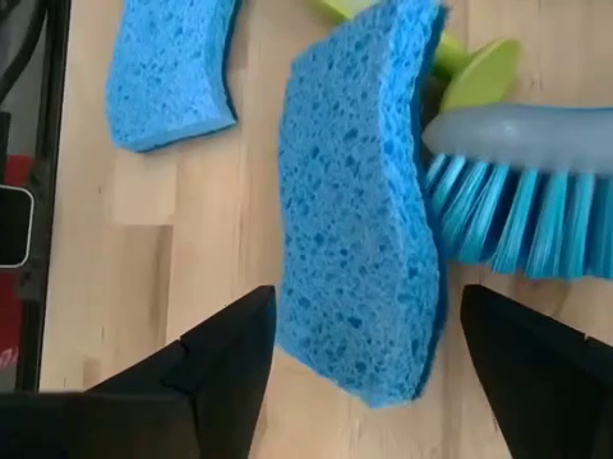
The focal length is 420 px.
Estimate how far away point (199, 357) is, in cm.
6.7
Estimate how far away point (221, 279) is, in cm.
18.0
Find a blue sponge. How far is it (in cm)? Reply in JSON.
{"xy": [167, 97], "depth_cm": 18.4}
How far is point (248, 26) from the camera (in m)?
0.184
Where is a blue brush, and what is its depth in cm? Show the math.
Position in the image: (545, 202)
Opposite edges: (578, 108), (599, 277)
Apparent span = √((599 - 578)² + (277 - 108)²) = 170 px
Real span ≈ 4.2 cm
Distance from the camera = focal length · real span / apparent span = 420 · 4.2 / 170 = 10.4 cm
